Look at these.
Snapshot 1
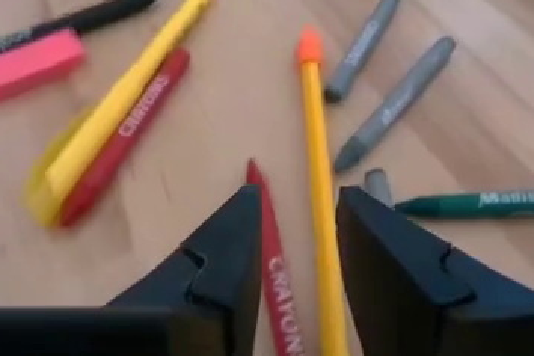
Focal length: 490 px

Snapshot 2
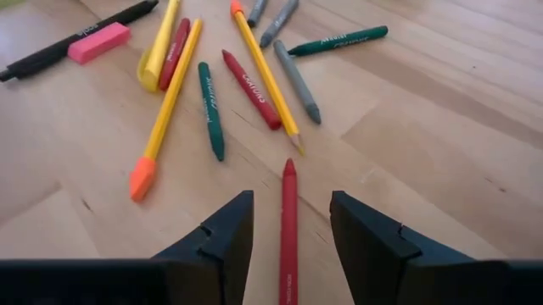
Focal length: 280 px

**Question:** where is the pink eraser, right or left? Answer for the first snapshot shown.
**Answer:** left

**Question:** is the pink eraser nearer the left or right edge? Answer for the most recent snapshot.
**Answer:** left

